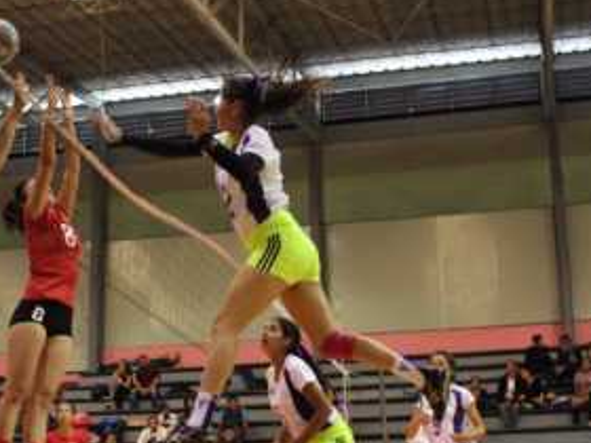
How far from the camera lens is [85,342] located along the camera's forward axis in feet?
72.2

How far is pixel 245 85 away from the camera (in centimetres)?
562

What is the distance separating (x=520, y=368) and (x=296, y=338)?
1109cm

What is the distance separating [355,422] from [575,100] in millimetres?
7908

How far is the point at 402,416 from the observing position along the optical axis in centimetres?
1691

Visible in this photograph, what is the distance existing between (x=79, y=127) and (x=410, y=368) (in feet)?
59.2

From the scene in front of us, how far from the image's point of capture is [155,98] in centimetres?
2233

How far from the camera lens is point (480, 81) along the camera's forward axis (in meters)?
21.8

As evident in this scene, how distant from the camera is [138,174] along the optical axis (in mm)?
23047

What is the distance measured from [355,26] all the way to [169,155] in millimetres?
13158

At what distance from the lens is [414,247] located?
71.5ft

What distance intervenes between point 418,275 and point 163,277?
5.02 m

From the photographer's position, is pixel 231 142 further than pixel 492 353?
No

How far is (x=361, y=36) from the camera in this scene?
20.1m

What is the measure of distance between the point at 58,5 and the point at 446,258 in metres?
8.63

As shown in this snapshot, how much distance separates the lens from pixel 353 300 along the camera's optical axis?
2162 centimetres

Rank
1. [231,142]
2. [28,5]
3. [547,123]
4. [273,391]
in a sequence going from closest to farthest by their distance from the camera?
[231,142] < [273,391] < [28,5] < [547,123]

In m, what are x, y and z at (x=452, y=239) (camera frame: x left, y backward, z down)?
(-2.96, -21.64, 0.35)

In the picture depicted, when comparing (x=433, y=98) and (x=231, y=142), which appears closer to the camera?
(x=231, y=142)

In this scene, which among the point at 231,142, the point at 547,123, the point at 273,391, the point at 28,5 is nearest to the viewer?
the point at 231,142

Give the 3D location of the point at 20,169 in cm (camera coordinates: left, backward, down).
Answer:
(566, -2289, -107)

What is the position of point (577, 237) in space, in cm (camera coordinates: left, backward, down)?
(-516, -2122, 31)
